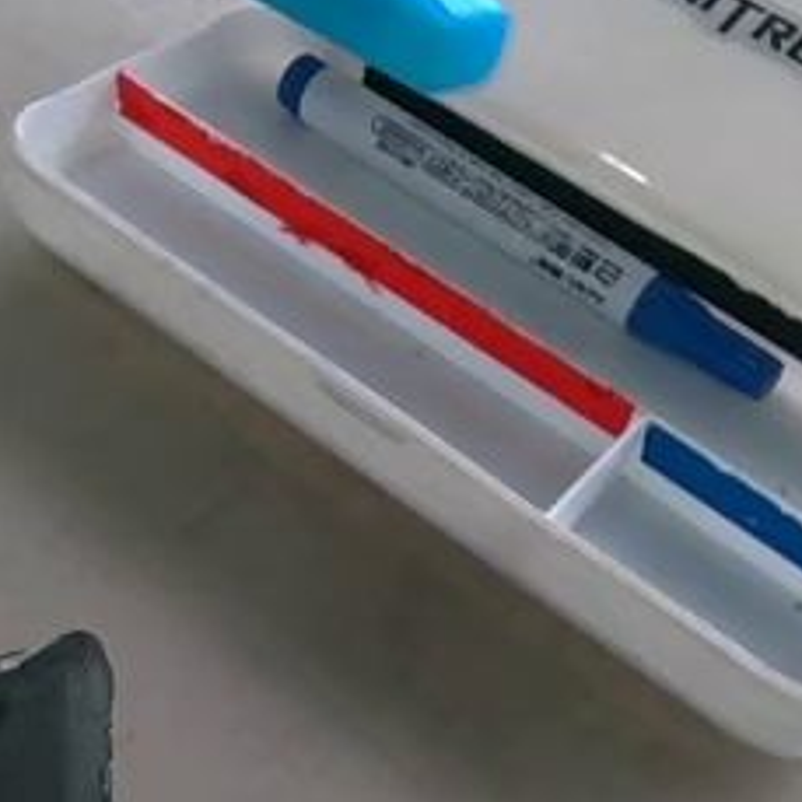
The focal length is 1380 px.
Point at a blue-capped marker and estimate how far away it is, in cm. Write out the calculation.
Pixel: (330, 103)
Opposite edges: (286, 76), (771, 383)
Apparent size = √((771 - 286)² + (383 - 76)²) = 574 px
True size ≈ 12.7 cm
Depth = focal length × true size / apparent size = 1380 × 12.7 / 574 = 30.5 cm
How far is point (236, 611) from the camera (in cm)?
23.0
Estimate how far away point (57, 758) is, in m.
0.09
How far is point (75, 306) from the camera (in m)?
0.27
